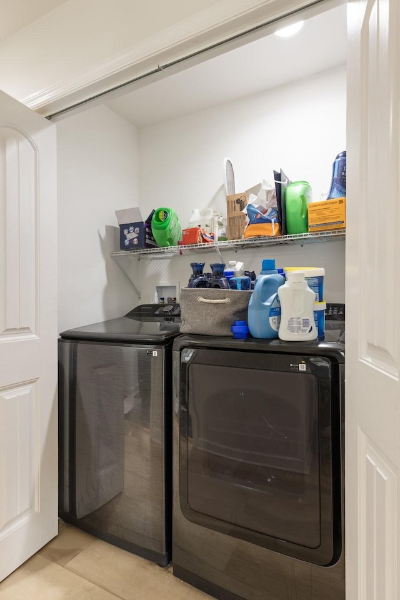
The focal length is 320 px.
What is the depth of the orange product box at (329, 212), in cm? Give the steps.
Opposite edges: (307, 215), (345, 215)
Physical span ~ 19.3 cm
Span in pixels = 345 - 307 = 38 px
Distance = focal length * physical span / span in pixels = 320 * 19.3 / 38 = 162.5 cm
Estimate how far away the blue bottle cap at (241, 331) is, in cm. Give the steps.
Opposite edges: (240, 320), (240, 339)
Physical span ~ 7.9 cm
Span in pixels = 339 - 320 = 19 px
Distance = focal length * physical span / span in pixels = 320 * 7.9 / 19 = 133.1 cm
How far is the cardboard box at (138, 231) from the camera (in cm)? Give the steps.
Opposite edges: (136, 207), (135, 250)
Physical span ~ 29.8 cm
Span in pixels = sqrt((136 - 135)**2 + (250 - 207)**2) = 43 px
Distance = focal length * physical span / span in pixels = 320 * 29.8 / 43 = 221.8 cm
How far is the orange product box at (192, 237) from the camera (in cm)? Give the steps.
Opposite edges: (181, 235), (201, 235)
Physical span ~ 12.7 cm
Span in pixels = 201 - 181 = 20 px
Distance = focal length * physical span / span in pixels = 320 * 12.7 / 20 = 203.2 cm
